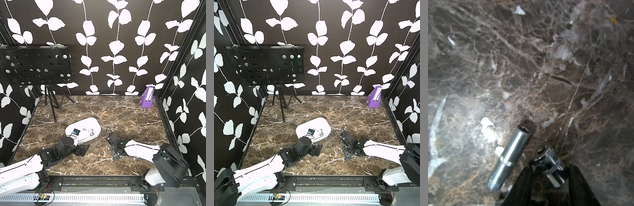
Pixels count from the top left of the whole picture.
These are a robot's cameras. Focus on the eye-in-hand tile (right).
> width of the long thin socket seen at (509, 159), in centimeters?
1.3 cm
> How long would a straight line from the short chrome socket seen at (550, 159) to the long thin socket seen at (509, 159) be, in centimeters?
2.9 cm
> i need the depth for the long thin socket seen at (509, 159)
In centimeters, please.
8.7 cm
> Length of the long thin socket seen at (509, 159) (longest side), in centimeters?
5.2 cm
